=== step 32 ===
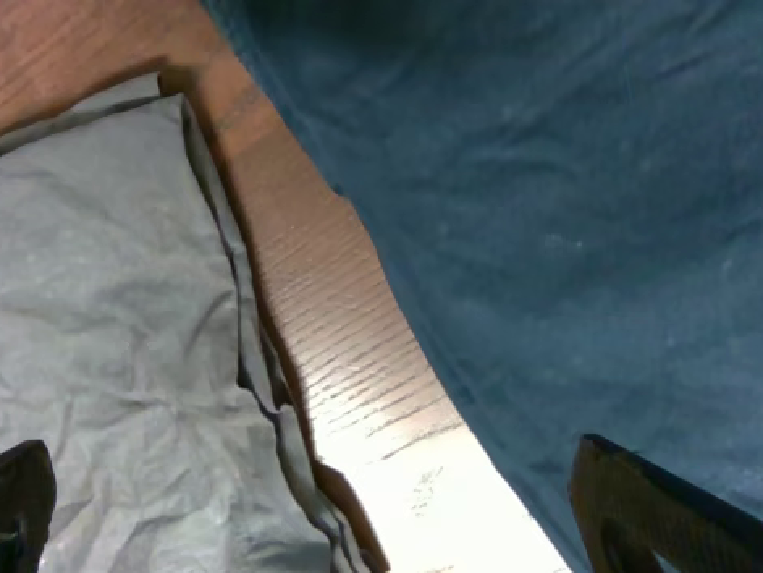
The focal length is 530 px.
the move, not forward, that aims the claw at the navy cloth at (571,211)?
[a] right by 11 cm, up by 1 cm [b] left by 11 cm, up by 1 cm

[a]

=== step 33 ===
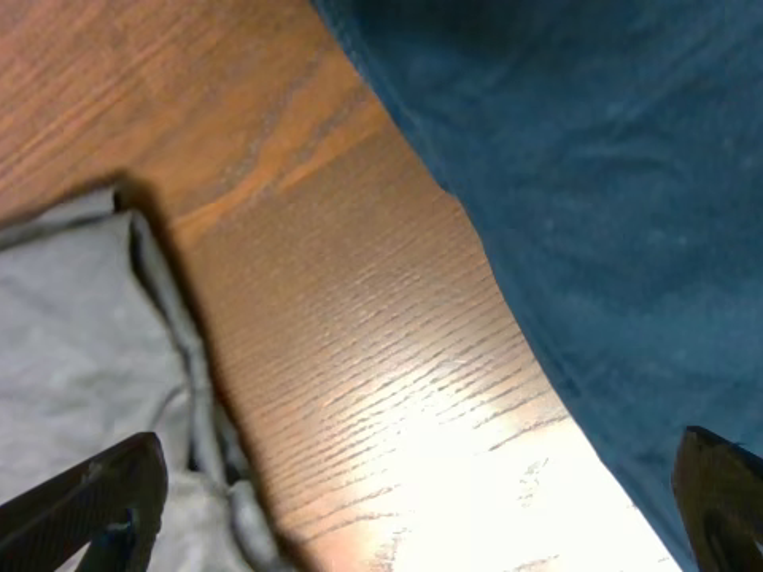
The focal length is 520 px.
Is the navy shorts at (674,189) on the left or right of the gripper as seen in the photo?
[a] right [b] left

[a]

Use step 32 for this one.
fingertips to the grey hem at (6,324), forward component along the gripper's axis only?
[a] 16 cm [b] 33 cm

[a]

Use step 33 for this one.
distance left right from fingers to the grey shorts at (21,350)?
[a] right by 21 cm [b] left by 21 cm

[b]

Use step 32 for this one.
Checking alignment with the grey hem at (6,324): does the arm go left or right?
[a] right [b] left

[b]

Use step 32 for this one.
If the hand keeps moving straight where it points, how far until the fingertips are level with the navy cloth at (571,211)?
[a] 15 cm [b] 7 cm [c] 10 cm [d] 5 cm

[a]

